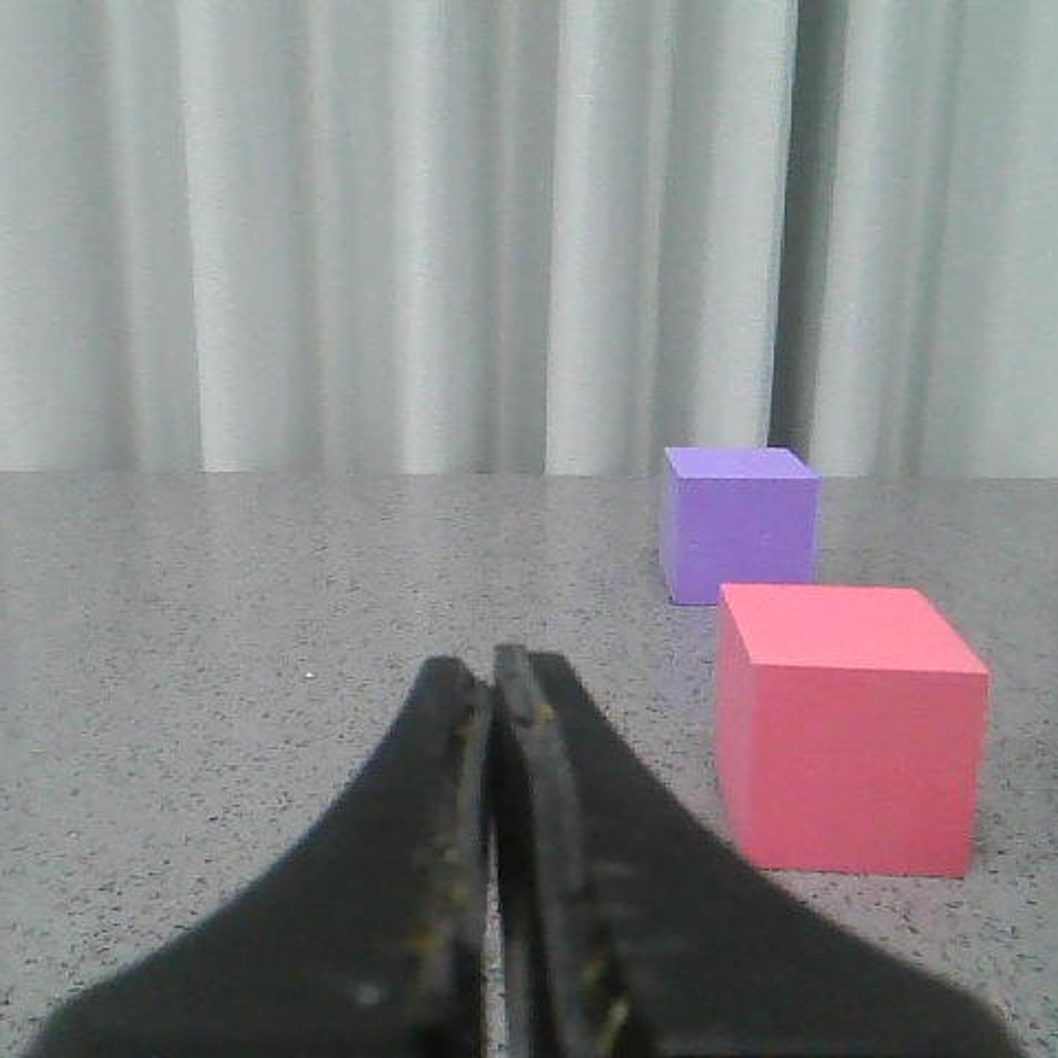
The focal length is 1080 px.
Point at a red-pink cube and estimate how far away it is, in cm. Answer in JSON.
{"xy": [851, 693], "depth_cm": 28.2}
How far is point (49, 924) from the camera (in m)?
0.275
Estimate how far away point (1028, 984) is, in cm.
25.3
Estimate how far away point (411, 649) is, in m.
0.441
